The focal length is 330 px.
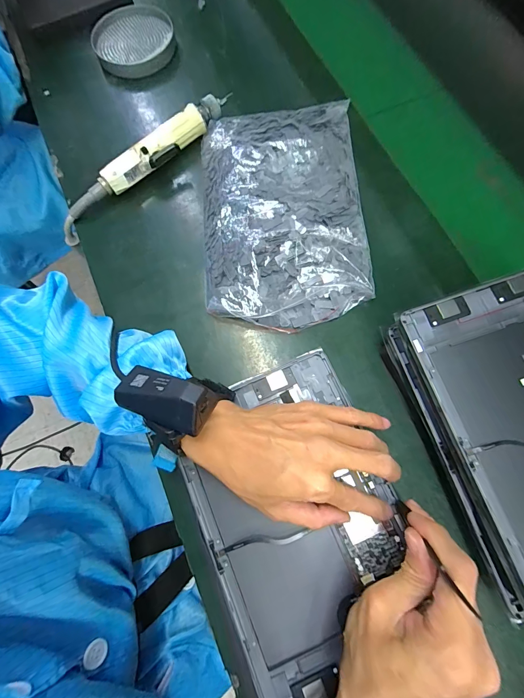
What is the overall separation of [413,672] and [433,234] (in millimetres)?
391

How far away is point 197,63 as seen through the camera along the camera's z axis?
0.477 m

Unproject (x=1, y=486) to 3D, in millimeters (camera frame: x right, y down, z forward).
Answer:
(-172, 91, 214)

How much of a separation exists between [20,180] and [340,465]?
67.3 cm

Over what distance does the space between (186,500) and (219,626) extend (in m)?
0.110

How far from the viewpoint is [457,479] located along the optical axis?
0.288 metres

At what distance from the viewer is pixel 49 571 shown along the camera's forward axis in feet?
0.733

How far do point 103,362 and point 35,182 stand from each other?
488 millimetres

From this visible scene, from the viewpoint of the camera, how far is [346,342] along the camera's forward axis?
0.354 metres

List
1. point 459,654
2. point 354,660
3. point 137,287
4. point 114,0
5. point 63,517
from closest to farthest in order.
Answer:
point 459,654 → point 354,660 → point 63,517 → point 137,287 → point 114,0

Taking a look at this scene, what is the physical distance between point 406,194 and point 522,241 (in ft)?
0.536

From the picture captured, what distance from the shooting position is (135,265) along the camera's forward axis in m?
0.391

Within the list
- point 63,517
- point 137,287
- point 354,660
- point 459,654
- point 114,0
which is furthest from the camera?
point 114,0

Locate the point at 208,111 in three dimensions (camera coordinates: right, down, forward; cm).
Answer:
(-6.8, -30.2, 41.5)

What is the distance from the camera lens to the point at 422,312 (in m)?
0.297

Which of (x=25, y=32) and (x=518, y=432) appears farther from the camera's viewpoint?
(x=25, y=32)

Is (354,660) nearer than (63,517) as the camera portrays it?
Yes

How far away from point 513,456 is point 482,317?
119mm

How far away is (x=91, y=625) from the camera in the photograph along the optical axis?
258mm

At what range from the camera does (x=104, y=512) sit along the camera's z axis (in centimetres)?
31.1

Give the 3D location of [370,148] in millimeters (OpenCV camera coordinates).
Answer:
(135, -252, 412)

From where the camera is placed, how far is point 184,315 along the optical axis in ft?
1.192

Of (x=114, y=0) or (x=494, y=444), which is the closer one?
(x=494, y=444)
